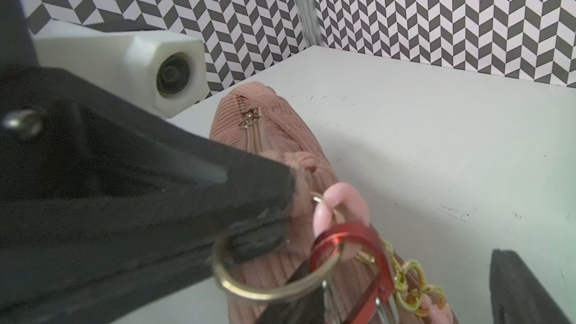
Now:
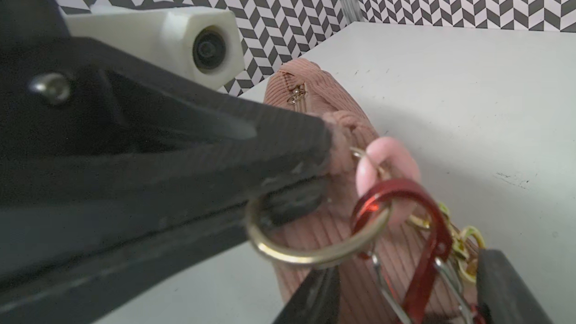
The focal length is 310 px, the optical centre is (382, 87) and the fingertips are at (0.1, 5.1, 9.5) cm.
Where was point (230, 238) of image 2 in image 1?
[193, 275]
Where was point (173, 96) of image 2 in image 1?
[145, 137]
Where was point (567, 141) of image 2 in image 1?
[503, 178]
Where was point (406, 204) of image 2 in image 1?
[356, 246]
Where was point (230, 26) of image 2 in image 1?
[197, 53]
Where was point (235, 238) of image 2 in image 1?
[198, 276]
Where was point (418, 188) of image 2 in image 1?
[367, 232]
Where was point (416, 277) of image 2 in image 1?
[358, 302]
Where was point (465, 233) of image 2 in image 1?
[407, 266]
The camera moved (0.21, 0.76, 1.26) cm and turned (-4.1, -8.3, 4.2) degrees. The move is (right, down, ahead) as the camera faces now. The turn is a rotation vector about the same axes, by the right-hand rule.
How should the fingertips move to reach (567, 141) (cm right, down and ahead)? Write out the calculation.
In image 1: (503, 178)
Lens distortion: small
With the camera's turn undone = (503, 178) rotated by (4.1, 8.3, -4.2) degrees = (562, 149)
Disparity in y = 149 - 141 = 8 px, too small to triangulate
Depth by eye: about 29.1 cm
Right of the camera: about 17.2 cm
Down from the camera: about 4.6 cm
Offset = (right, down, depth) - fingertips = (17.2, 4.6, 29.1) - (0.1, 5.1, 9.5) = (17.1, -0.5, 19.6) cm
Between the fingers? no
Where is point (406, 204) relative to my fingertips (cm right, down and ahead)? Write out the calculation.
In image 1: (356, 246)
Lens distortion: small, but non-square pixels can throw off triangulation
Depth by eye: about 9.5 cm
Right of the camera: about 0.7 cm
Down from the camera: about 3.3 cm
Offset = (right, down, depth) - fingertips = (0.7, 3.3, 9.5) - (0.1, 5.1, 9.5) = (0.6, -1.8, 0.0) cm
Between the fingers? maybe
